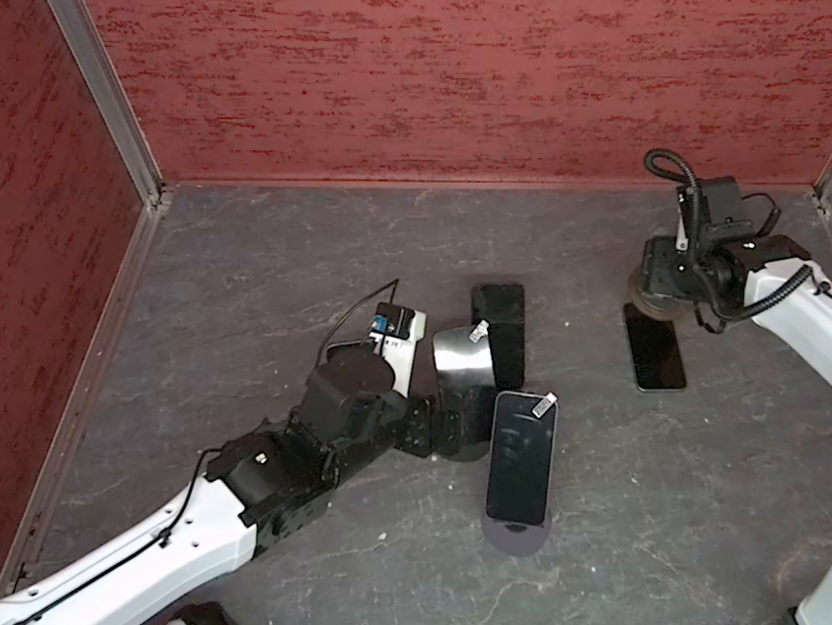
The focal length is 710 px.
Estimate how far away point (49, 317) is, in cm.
96.8
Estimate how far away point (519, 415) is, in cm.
81.2
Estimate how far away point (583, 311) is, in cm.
107.7
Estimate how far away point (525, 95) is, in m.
1.114
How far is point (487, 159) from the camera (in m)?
1.222
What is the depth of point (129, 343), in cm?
103.6
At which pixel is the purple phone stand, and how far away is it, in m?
(517, 538), 0.860 m
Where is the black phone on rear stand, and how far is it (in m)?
(505, 306), 0.938 m
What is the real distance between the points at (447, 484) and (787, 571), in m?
0.418
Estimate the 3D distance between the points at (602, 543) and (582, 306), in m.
0.348
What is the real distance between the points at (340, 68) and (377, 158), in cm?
19.4
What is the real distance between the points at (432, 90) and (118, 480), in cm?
70.1
